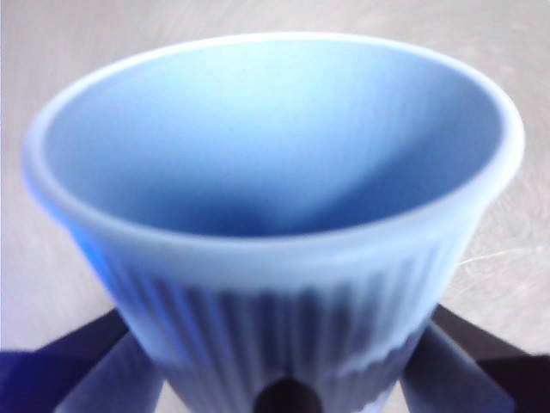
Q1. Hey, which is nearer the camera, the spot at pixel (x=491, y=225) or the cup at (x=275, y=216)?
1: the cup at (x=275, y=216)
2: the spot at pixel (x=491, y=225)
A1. 1

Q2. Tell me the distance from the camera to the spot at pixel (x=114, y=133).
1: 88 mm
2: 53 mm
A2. 1

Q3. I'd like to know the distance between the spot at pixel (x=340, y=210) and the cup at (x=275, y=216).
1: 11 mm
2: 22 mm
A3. 2

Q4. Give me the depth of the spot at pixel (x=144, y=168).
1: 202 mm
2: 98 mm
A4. 2

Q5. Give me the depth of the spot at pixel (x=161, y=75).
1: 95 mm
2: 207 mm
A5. 1

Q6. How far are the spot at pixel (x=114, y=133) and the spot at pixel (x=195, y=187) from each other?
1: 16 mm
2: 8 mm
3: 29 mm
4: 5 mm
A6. 3

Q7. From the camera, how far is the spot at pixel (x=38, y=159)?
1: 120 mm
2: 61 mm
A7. 2

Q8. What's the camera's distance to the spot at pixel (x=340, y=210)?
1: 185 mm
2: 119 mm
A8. 2

